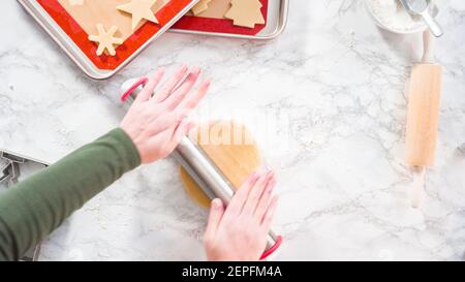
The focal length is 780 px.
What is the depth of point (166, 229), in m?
1.576
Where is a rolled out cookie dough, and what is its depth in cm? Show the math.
Location: (224, 155)
Endpoints: (191, 197), (246, 128)
Apparent span = sqrt((246 - 191)^2 + (197 - 128)^2) = 88 px
Physical span: about 17.5 cm
Distance = focal length * physical span / apparent span = 780 * 17.5 / 88 = 155.1 cm
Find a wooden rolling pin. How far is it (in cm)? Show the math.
Location: (423, 117)
Endpoints: (416, 206), (427, 30)
Apparent span = sqrt((427 - 416)^2 + (206 - 30)^2) = 176 px
Physical span: about 34.5 cm
Distance = focal length * physical span / apparent span = 780 * 34.5 / 176 = 152.9 cm
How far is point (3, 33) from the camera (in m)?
1.565
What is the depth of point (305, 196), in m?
1.576
